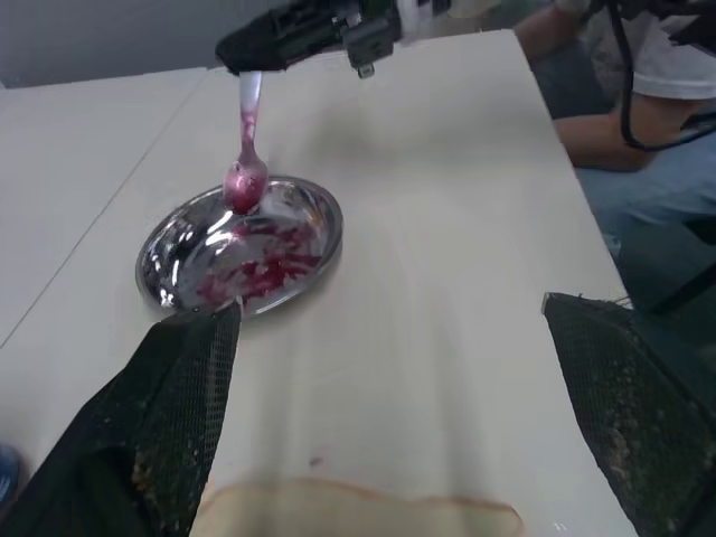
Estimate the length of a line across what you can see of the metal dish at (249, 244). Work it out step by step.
True size ~ 13.4 cm
Edge pixels: (146, 296), (336, 201)
Size in the image = sqrt((336 - 146)**2 + (296 - 201)**2) = 212 px
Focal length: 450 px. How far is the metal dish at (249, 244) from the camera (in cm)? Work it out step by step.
Depth = focal length * true size / size in the image = 450 * 13.4 / 212 = 28.4 cm
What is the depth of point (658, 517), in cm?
6.6
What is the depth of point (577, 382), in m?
0.086
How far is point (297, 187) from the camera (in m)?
0.314
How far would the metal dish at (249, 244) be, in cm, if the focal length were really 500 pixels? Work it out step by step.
Depth = focal length * true size / size in the image = 500 * 13.4 / 212 = 31.6 cm
